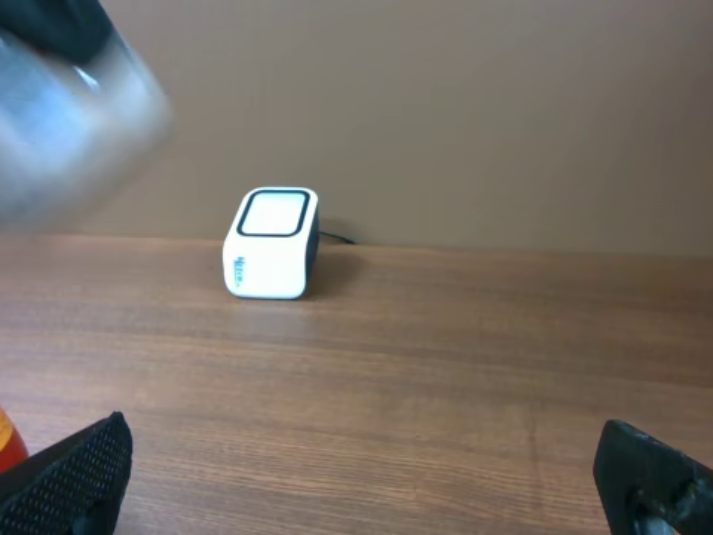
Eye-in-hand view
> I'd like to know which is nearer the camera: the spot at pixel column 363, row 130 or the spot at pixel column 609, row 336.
spot at pixel column 609, row 336
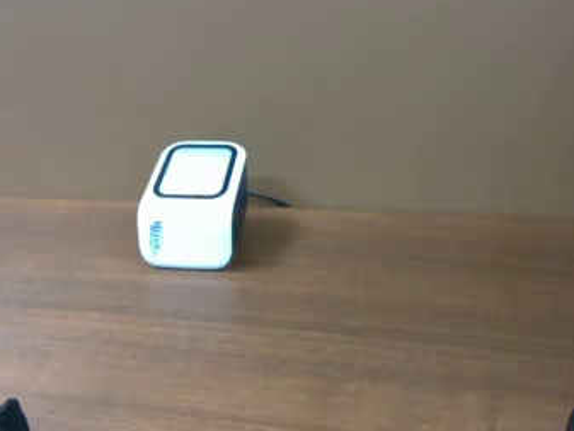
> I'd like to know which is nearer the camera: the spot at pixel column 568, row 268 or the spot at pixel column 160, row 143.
spot at pixel column 568, row 268
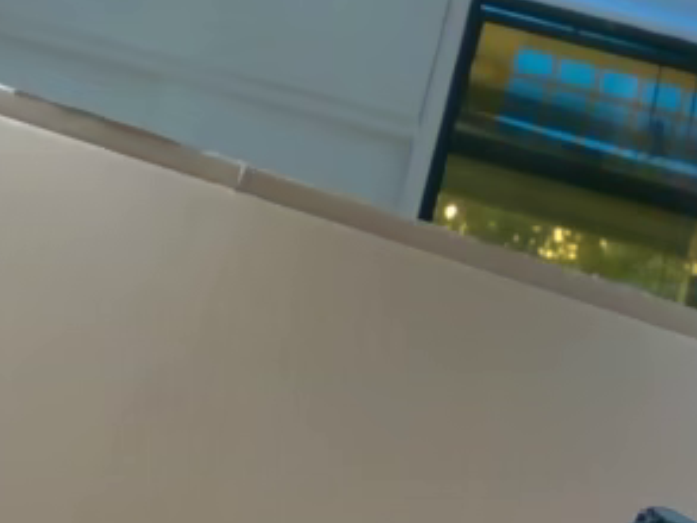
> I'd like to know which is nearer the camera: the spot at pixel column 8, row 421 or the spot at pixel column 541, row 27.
spot at pixel column 8, row 421
